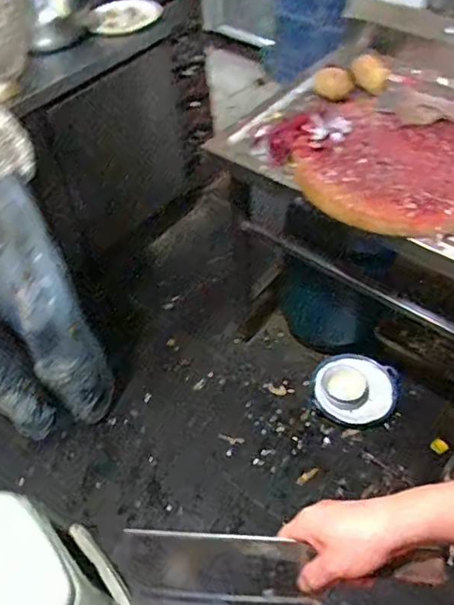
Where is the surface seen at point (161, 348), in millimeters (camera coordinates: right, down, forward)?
(-219, 154, 1802)

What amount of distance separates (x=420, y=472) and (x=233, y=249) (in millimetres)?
855

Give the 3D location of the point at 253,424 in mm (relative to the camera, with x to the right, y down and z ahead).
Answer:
(77, 359, 1600)

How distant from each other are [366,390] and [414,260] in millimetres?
661

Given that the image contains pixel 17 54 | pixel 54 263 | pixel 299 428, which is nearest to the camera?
pixel 17 54

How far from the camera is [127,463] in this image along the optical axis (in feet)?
5.142

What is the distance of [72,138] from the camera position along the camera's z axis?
1.678m

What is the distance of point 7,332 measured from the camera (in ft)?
4.016

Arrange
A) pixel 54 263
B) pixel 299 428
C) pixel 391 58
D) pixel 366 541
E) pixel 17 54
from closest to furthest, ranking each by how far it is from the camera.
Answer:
pixel 366 541 → pixel 17 54 → pixel 54 263 → pixel 391 58 → pixel 299 428

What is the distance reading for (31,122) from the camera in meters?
1.589

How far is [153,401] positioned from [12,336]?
1.869 feet

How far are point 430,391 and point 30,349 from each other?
3.728 ft

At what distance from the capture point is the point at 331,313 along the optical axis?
5.604ft

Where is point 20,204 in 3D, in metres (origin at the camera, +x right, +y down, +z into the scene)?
(-0.394, -0.188, 1.032)

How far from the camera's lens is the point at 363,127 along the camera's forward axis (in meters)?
1.142

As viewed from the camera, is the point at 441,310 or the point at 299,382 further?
the point at 299,382

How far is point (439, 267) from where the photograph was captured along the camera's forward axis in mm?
999

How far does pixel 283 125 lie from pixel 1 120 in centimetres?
55.1

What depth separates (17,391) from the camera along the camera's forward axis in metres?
1.396

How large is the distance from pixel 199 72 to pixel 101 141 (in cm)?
56.0

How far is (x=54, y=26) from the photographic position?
1439 mm

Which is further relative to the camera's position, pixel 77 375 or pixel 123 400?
pixel 123 400

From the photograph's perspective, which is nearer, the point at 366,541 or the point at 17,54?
the point at 366,541
